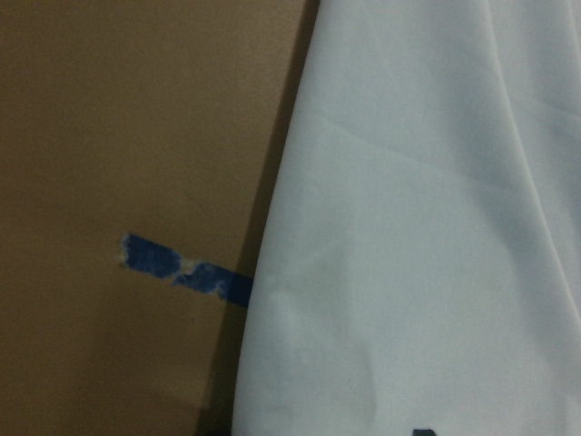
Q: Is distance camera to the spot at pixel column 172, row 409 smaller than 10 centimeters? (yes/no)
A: no
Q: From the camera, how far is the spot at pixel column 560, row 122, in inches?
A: 8.9 inches
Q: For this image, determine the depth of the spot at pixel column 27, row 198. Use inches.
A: 4.6 inches
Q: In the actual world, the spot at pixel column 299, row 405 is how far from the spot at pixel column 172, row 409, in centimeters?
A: 4.5 centimeters
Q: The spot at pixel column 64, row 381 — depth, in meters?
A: 0.123 meters
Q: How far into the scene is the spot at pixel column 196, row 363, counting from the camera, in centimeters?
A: 14.1 centimeters
